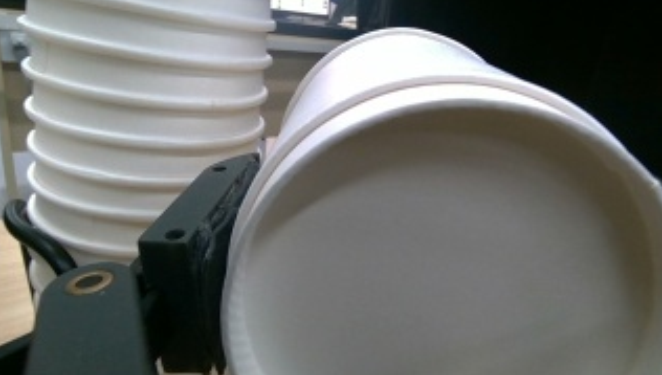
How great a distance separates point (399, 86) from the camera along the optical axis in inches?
2.77

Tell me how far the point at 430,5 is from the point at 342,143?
1.543 m

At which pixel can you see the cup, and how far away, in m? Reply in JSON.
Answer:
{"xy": [453, 241], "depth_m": 0.074}

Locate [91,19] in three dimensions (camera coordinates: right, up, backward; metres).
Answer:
(-0.073, 0.051, -0.144)

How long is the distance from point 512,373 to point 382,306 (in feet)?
0.086

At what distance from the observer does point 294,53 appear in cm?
182.5

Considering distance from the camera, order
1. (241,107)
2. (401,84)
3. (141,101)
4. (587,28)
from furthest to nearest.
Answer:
(587,28) > (241,107) > (141,101) > (401,84)

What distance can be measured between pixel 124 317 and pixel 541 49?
52.18 inches

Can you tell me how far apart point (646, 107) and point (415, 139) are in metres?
1.167

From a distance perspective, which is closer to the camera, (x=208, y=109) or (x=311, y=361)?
(x=311, y=361)

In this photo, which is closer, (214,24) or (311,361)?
(311,361)

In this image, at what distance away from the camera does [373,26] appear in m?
1.589

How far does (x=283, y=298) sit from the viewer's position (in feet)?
0.258

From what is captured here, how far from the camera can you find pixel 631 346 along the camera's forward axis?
2.92 inches

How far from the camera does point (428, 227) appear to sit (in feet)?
0.241

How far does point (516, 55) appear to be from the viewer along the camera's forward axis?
1243 millimetres

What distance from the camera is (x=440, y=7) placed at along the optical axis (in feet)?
4.687

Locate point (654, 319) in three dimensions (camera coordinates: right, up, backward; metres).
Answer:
(0.055, -0.023, -0.073)
